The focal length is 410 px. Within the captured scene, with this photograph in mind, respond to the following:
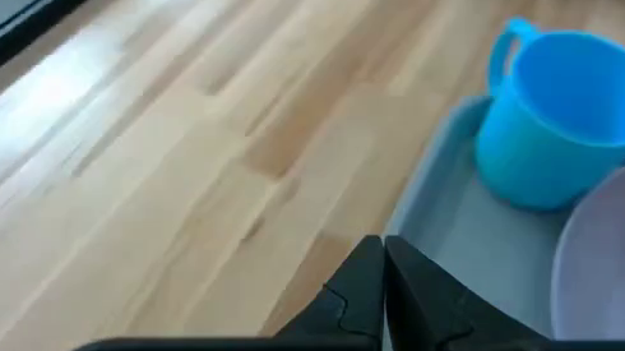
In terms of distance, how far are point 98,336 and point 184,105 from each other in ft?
0.593

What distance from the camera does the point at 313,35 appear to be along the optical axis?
0.385 meters

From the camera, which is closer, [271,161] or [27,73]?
[271,161]

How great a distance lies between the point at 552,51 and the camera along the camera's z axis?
0.795ft

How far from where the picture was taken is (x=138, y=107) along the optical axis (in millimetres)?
350

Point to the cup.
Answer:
[570, 120]

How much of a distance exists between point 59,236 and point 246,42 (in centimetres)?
21.6

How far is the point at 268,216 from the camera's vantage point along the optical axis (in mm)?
293

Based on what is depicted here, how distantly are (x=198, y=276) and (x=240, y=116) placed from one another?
0.430 ft

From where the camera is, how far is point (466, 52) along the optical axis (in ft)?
1.196

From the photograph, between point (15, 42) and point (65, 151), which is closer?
point (65, 151)

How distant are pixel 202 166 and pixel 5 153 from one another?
151 millimetres

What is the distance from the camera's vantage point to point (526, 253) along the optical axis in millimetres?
262

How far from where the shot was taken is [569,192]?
243mm

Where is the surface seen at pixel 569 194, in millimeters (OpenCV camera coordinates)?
(163, 12, 247)

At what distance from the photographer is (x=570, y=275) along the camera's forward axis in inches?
9.14

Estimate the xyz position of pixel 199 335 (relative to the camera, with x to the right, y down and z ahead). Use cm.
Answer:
(-6.8, 9.7, 25.6)

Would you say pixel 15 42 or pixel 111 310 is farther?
pixel 15 42
